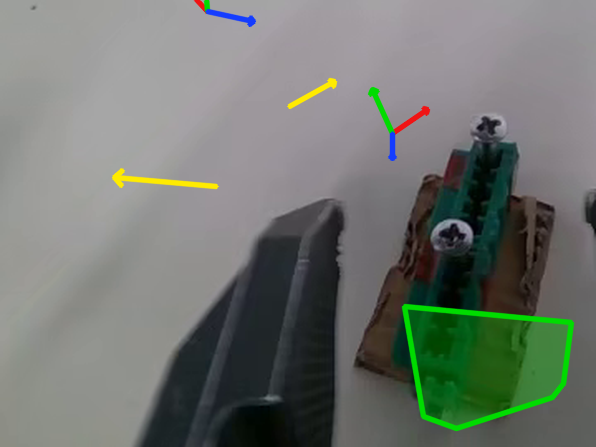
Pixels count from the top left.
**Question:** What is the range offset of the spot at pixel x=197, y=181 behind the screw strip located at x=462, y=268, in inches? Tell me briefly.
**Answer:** 1.5 inches farther.

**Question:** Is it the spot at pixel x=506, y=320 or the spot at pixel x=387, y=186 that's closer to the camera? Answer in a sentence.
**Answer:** Pretty sure it's the spot at pixel x=506, y=320.

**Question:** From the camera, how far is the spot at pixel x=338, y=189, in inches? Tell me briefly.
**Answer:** Close to 5.2 inches.

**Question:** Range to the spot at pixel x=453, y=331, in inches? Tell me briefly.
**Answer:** Somewhere near 3.9 inches.

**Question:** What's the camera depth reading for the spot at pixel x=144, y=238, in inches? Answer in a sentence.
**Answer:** The spot at pixel x=144, y=238 sits about 5.3 inches away.

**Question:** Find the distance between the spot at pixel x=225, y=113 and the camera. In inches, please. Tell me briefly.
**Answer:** Around 5.7 inches.

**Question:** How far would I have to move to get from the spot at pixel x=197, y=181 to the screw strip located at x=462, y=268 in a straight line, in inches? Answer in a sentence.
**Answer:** They're about 2.4 inches apart.

